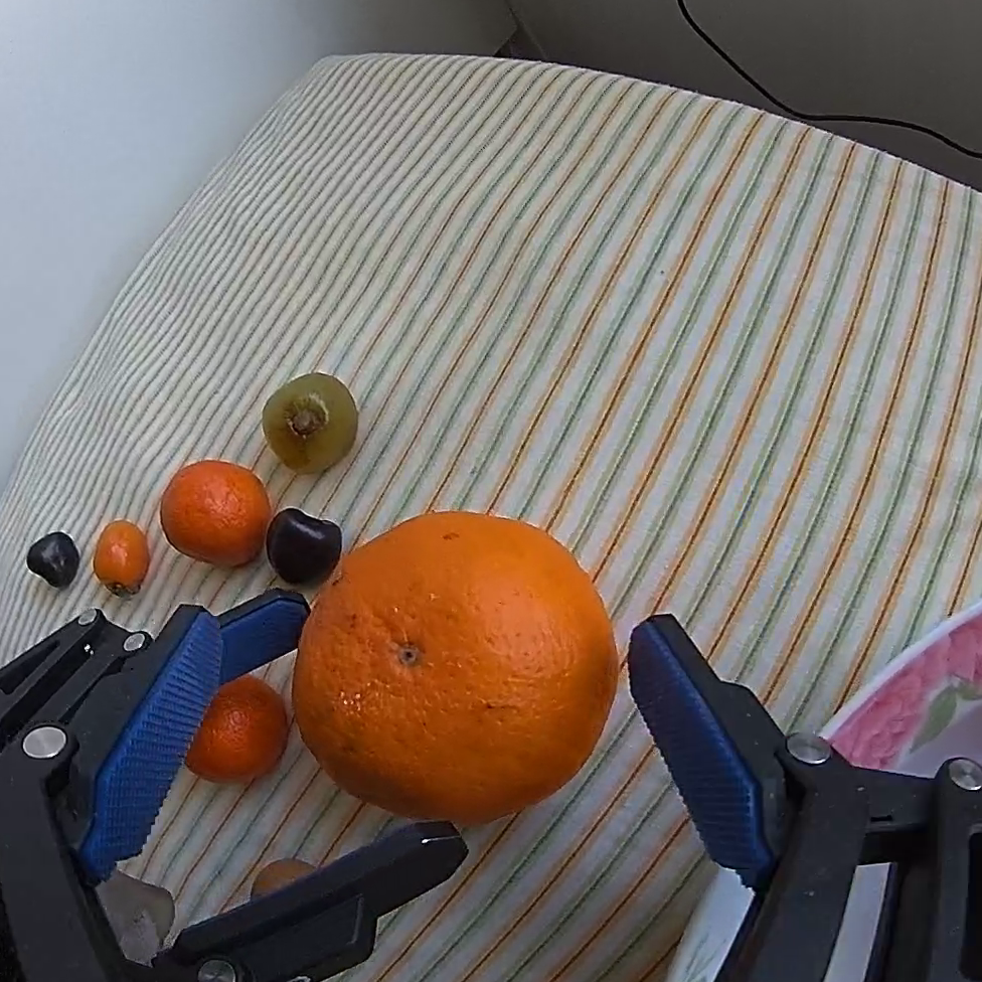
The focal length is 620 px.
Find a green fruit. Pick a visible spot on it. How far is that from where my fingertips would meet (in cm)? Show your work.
Where the fingertips would meet: pixel (422, 626), depth ~ 12.9 cm
Green fruit: pixel (309, 421), depth ~ 19.3 cm
Ahead = object depth - fingertip depth = 19.3 - 12.9 = 6.4 cm
Right of the fingertips ~ -3.5 cm
Down from the fingertips ~ -4.7 cm
Total distance = sqrt(ahead**2 + right**2 + down**2) = sqrt(6.4**2 + (-3.5)**2 + (-4.7)**2) = 8.7 cm
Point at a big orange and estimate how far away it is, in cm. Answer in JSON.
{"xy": [460, 661], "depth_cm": 11.1}
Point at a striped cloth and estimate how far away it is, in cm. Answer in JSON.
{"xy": [801, 388], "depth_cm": 14.8}
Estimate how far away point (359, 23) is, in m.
0.36
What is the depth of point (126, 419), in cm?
27.9
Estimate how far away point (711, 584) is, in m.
0.14
